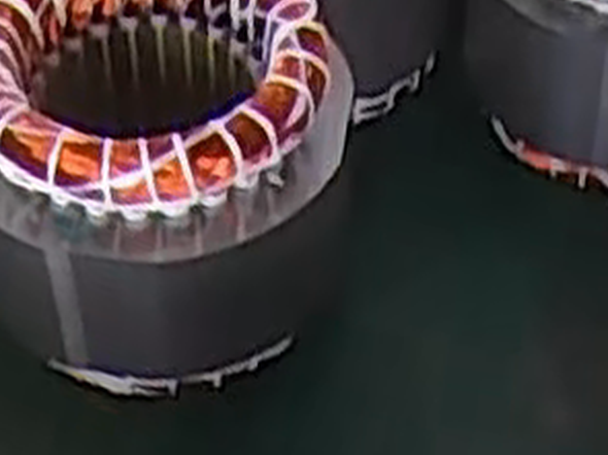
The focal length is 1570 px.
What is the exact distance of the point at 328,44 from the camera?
0.573 meters

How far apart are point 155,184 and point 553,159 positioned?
225 millimetres

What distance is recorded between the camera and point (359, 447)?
0.618 m

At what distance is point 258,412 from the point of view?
0.616 meters

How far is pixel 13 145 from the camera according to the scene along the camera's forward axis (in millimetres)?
532

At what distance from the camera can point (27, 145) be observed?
530mm

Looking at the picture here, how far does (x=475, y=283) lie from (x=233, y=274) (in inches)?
4.47

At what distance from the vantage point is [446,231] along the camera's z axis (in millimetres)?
672

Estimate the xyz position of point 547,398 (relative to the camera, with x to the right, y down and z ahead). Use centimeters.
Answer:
(9.8, 6.9, 63.6)

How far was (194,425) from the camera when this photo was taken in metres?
0.616

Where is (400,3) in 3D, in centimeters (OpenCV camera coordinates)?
(4.1, -9.6, 66.4)

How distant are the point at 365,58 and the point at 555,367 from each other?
6.22 inches

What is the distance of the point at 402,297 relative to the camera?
2.104 ft

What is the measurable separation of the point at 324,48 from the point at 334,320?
121mm

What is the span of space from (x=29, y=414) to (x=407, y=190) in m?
0.184

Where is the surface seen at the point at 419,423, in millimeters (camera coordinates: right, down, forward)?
(45, 76, 620)

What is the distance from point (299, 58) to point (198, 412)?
15.3 cm

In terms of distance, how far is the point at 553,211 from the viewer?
2.288 feet
